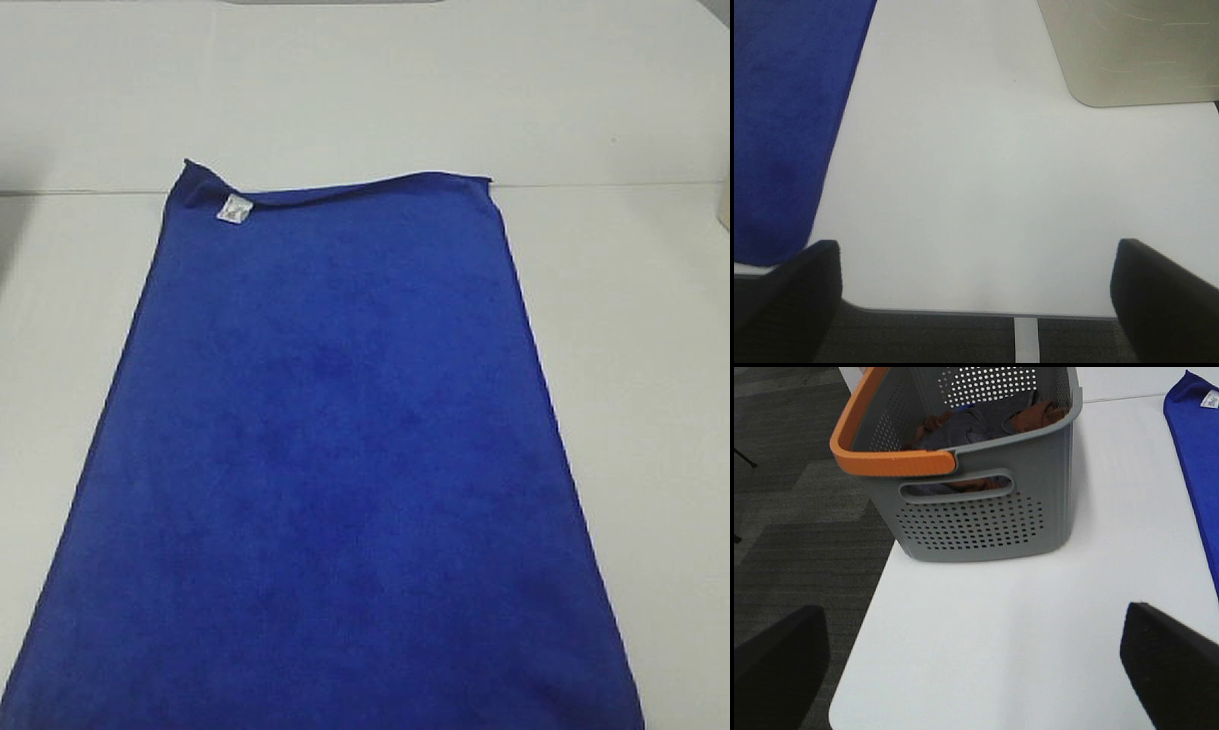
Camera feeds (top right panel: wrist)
The off-center distance of the towel at (787, 121) from the gripper centerline is 19.4 centimetres to the left.
Counting only the direction the gripper points, the towel at (787, 121) is ahead of the jaw tips by 29.8 centimetres.
